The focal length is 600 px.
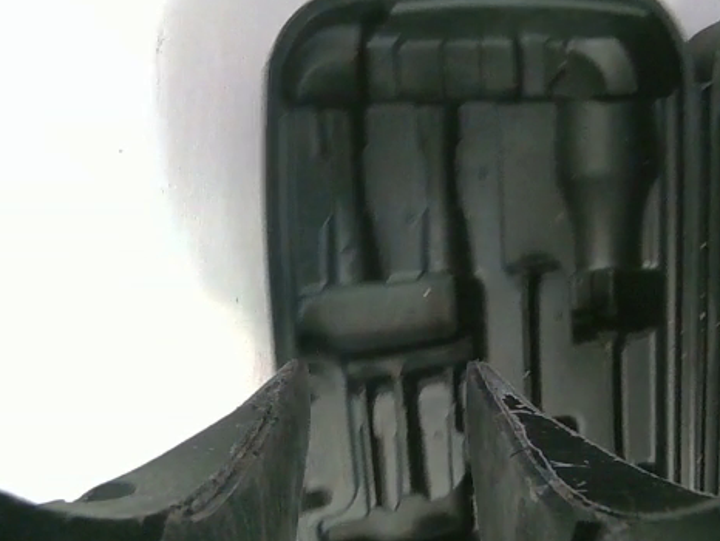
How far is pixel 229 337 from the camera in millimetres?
197

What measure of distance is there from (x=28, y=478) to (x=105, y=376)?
0.126 ft

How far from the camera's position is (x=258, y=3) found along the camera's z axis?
18.9 centimetres

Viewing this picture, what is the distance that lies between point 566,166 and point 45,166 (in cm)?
16.4

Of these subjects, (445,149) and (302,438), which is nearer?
(302,438)

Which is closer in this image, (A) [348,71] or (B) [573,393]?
(A) [348,71]

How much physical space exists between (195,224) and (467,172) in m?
0.086

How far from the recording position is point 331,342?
17.5 cm

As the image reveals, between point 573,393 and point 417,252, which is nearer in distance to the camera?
point 417,252

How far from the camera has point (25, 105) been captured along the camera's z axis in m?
0.176

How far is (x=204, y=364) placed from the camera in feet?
0.641

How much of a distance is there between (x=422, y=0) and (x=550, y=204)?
0.081 m

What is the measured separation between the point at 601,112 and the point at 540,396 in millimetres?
99

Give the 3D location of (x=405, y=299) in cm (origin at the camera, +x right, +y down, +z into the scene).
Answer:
(1.4, 0.9, 18.2)

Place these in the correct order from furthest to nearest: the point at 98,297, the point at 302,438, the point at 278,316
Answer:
the point at 98,297 → the point at 278,316 → the point at 302,438

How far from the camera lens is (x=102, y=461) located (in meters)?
0.190

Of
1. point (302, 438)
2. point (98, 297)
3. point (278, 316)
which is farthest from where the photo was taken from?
point (98, 297)

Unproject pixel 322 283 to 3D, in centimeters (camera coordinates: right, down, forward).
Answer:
(-1.1, 0.4, 17.3)

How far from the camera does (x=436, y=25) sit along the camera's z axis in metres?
0.173

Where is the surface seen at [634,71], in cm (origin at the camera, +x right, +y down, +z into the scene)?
(9.0, -6.5, 19.5)

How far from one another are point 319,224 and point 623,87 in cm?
11.4

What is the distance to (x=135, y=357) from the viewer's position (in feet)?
0.622

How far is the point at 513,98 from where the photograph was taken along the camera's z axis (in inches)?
7.65
